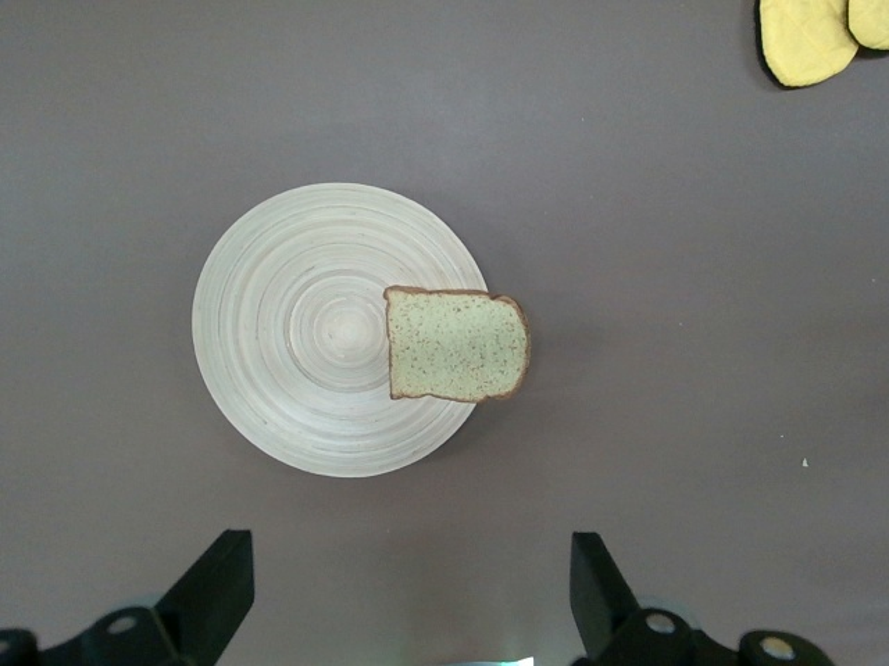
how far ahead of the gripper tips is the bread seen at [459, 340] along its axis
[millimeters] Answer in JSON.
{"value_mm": 357}
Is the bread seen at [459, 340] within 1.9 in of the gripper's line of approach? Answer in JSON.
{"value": true}
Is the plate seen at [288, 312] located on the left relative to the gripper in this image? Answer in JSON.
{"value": true}
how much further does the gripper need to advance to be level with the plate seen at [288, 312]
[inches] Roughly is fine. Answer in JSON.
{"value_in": 15}
